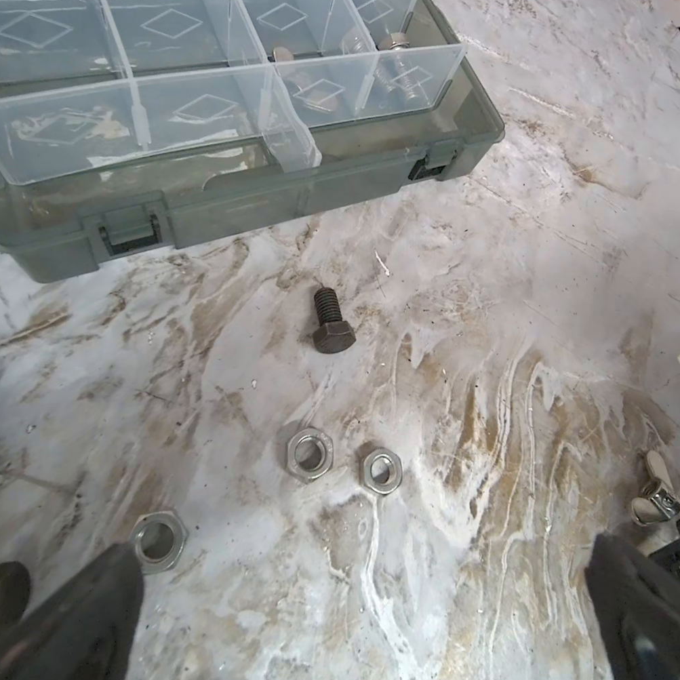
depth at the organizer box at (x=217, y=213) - 10 inches.
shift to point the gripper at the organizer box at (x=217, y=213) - Left: 3 inches and up: 1 inch.
